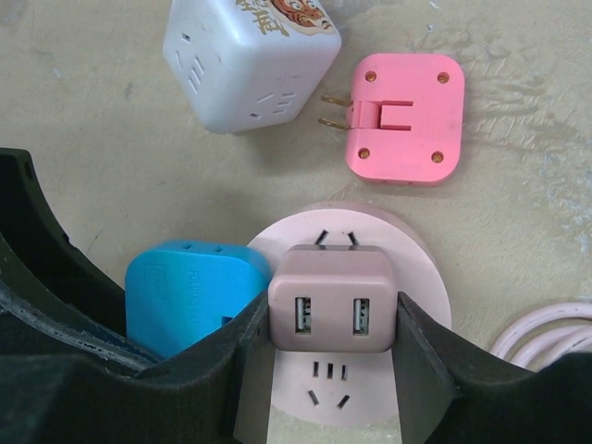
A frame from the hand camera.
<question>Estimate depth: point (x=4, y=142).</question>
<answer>27.7 centimeters</answer>
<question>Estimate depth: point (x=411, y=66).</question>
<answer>19.4 centimeters</answer>
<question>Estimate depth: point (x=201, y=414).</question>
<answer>6.5 centimeters</answer>
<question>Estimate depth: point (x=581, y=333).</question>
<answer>17.5 centimeters</answer>
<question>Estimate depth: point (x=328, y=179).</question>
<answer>21.7 centimeters</answer>
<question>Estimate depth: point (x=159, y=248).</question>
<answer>16.0 centimeters</answer>
